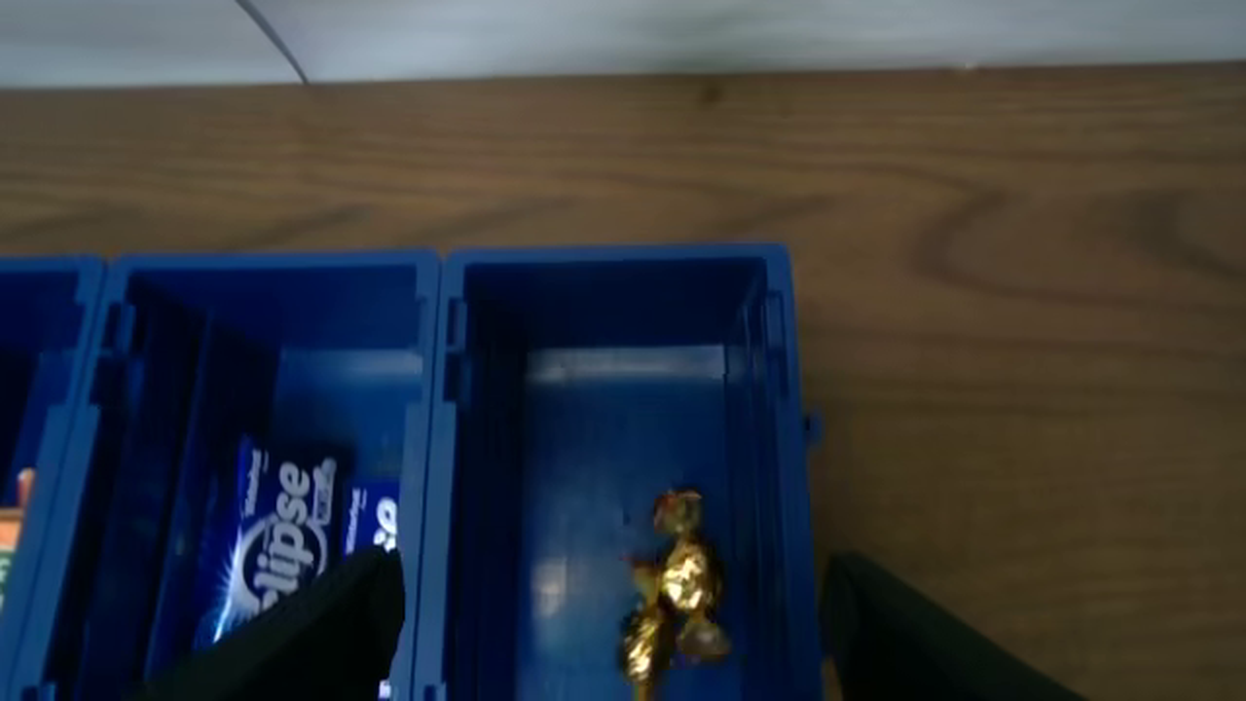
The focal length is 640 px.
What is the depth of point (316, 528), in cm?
21.9
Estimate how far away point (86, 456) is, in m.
0.168
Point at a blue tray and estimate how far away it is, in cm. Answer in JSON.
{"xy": [49, 285], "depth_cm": 19.2}
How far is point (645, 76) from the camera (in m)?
0.294
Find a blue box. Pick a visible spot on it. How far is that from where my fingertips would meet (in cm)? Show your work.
Where the fingertips would meet: at (621, 552), depth ≈ 9.9 cm
Blue box: at (616, 388), depth ≈ 25.0 cm
Ahead = object depth − fingertip depth = 25.0 − 9.9 = 15.1 cm
Right of the fingertips ≈ -0.2 cm
Down from the fingertips ≈ -1.8 cm
Total distance = √(ahead² + right² + down²) = √(15.1² + (-0.2)² + (-1.8)²) = 15.2 cm
